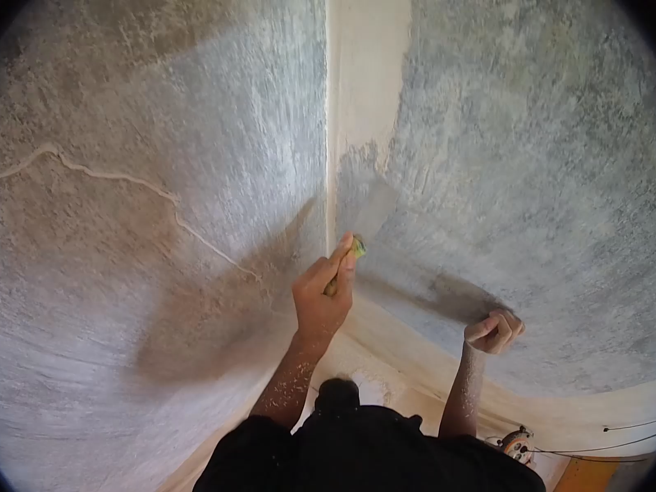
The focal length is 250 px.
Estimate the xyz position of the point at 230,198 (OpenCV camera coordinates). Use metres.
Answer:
(-0.093, -0.047, 0.227)

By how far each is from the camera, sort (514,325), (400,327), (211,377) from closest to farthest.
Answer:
(514,325) → (211,377) → (400,327)

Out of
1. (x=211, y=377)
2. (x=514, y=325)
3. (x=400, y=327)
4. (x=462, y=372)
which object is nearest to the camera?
(x=514, y=325)

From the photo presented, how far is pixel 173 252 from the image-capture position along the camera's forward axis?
0.198m

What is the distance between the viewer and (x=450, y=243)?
1.010 feet

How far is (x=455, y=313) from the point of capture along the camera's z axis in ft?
1.405

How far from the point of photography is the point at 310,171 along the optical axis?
0.320 meters

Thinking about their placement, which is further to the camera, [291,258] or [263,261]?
[291,258]

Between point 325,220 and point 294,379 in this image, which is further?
point 325,220

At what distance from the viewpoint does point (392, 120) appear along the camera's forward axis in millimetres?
228

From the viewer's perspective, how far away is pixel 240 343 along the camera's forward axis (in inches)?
18.33

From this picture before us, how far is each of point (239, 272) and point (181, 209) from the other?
0.153m

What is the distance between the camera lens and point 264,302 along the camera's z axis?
17.59 inches

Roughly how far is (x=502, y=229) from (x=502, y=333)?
0.524 ft

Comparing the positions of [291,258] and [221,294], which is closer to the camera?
[221,294]

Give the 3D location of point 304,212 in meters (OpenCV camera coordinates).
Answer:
(-0.035, -0.050, 0.378)

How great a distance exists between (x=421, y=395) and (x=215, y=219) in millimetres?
1592

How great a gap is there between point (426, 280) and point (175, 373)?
0.443 meters

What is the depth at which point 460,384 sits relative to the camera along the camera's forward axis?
370 millimetres

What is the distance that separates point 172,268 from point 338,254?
19.2 cm

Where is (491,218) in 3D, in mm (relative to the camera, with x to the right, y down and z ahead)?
(177, -32, 232)

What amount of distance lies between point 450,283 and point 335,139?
278 mm

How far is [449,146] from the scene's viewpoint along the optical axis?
20.9 cm
